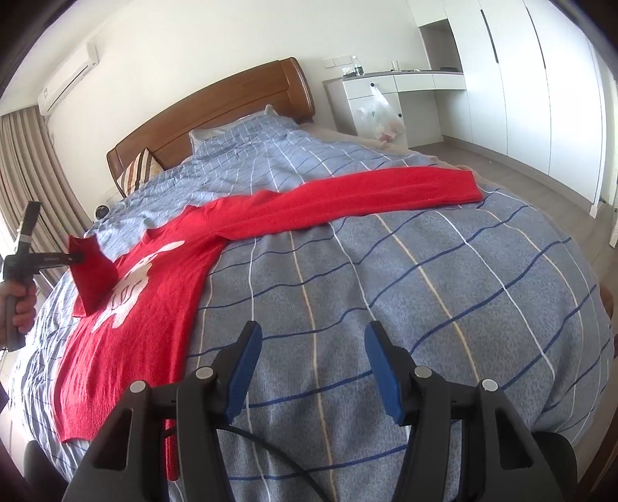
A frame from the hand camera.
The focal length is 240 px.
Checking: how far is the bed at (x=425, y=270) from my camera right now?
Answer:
155 mm
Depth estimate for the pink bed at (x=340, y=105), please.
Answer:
I can't answer that: there isn't a pink bed in the photo.
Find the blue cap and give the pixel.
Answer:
I can't spot any blue cap.
